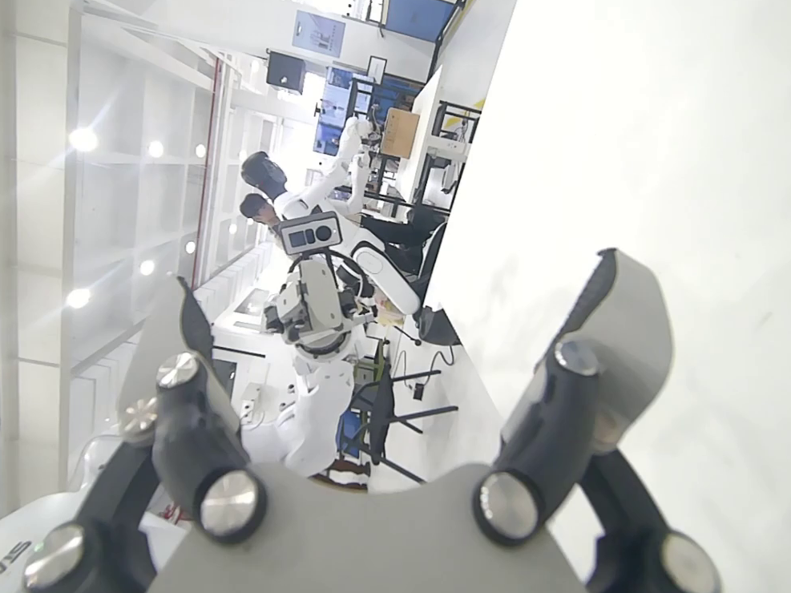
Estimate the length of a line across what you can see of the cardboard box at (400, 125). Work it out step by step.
Real size: about 22.7 cm
Opposite edges: (394, 155), (404, 110)
Size in pixels = sqrt((404 - 394)^2 + (155 - 110)^2) = 46 px
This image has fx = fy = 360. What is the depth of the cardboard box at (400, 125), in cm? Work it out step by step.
Distance = focal length * real size / size in pixels = 360 * 22.7 / 46 = 177.7 cm
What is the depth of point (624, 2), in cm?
31.2
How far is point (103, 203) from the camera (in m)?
3.84
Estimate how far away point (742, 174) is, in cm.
18.3
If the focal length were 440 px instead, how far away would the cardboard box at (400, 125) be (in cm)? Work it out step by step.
Distance = focal length * real size / size in pixels = 440 * 22.7 / 46 = 217.1 cm
